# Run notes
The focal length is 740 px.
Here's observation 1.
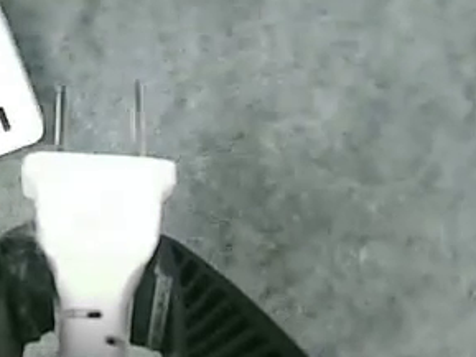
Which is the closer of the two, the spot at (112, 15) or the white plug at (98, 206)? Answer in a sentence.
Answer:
The white plug at (98, 206) is the nearer one.
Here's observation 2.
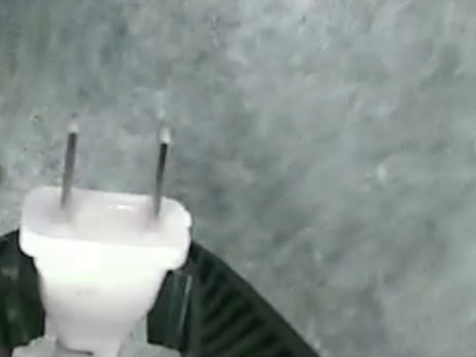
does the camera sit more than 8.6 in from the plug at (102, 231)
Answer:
no
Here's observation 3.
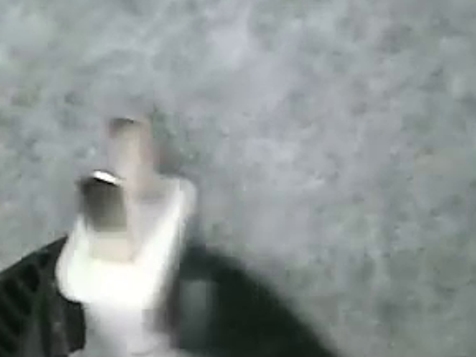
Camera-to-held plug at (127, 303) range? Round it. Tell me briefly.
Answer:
About 4 in.
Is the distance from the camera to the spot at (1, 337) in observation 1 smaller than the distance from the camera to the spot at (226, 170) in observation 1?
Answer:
yes
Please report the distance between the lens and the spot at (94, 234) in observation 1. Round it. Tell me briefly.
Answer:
5 in or so.
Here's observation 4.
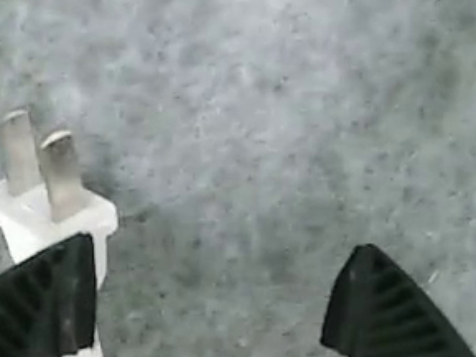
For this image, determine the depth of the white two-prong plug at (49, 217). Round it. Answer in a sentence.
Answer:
I'd say 5 in.
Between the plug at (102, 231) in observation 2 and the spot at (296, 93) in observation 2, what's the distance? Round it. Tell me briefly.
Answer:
approx 4 in
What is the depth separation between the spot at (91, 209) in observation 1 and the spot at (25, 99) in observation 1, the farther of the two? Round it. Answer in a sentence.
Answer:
It's 3 in deeper.
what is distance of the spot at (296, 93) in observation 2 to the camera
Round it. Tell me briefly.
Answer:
Depth: 8 in.
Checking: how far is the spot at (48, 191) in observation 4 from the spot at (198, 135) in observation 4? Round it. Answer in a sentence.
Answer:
My estimate is 1 in.
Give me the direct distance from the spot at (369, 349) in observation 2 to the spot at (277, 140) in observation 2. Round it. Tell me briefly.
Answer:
3 in
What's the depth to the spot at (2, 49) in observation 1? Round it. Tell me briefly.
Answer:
7 in.
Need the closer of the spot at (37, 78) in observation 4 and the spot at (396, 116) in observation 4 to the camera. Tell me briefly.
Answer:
The spot at (37, 78) in observation 4.
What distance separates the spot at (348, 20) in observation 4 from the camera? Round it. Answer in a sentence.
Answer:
It's roughly 5 in from the lens.
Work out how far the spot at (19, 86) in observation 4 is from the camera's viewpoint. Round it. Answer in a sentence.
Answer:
I'd say 5 in.
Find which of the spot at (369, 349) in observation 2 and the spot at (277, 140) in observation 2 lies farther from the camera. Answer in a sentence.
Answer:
The spot at (369, 349) in observation 2, it's more distant.
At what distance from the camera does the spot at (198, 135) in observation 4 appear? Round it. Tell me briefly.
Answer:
Close to 5 in.
